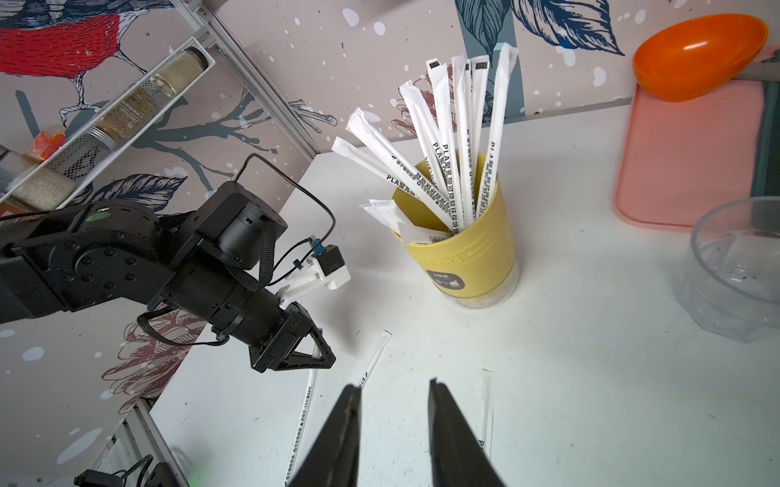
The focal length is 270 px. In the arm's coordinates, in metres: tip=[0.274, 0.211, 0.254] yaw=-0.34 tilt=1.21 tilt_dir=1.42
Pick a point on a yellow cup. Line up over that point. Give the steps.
Yellow cup: at (472, 252)
Spot straight below the gripper: (506, 456)
Gap right in the picture ≈ 0.024 m (as if seen from straight overhead; perspective puts the point's pixel left of the landing spot)
Gap up in the picture ≈ 0.134 m
Picture right, in the arm's axes = (cos(yaw), sin(yaw)) = (cos(-0.34), sin(-0.34)) = (0.943, -0.333)
Picture up, in the arm's axes = (-sin(yaw), cos(yaw)) = (0.333, 0.943)
Move = gap right × picture right + gap up × picture up = 0.024 × (0.943, -0.333) + 0.134 × (0.333, 0.943) = (0.067, 0.118) m
New position = tip + move = (0.274, 0.211) + (0.067, 0.118) = (0.341, 0.329) m
Distance to move = √(0.067² + 0.118²) = 0.136 m
Already lined up (within 0.02 m)? 0.136 ≥ 0.02, so no
